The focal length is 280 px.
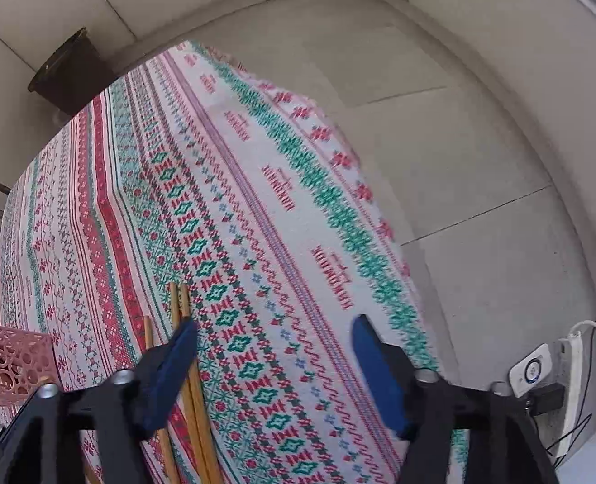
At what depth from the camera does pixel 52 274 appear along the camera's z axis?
0.679 ft

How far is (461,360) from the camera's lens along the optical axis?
1.140 ft

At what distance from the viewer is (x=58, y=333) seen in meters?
0.188

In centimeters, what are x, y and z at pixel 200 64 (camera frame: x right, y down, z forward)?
(-10.0, -19.2, 24.2)

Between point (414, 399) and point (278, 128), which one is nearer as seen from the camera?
point (414, 399)

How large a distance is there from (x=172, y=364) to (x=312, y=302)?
0.094 metres

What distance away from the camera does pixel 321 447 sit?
5.09 inches

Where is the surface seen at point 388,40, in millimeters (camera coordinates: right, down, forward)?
(252, -538, 573)

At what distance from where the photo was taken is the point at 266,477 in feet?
0.416

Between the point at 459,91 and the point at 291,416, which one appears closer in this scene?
the point at 291,416

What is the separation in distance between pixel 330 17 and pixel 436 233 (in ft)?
2.346

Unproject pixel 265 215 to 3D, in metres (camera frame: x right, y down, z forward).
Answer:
(-0.021, -0.017, 0.180)

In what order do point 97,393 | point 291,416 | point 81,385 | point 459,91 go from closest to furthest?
1. point 97,393
2. point 291,416
3. point 81,385
4. point 459,91

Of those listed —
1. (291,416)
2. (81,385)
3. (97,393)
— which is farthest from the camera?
(81,385)

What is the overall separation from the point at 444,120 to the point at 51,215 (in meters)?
0.665

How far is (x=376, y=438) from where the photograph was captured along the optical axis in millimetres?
124

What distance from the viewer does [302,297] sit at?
0.160 m

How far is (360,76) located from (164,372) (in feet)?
2.148

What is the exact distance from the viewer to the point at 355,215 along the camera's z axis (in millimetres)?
169

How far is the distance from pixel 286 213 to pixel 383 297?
3.13 inches

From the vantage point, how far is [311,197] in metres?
0.177

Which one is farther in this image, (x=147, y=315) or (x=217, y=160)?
(x=217, y=160)

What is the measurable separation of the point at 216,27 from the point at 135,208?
92.7 centimetres
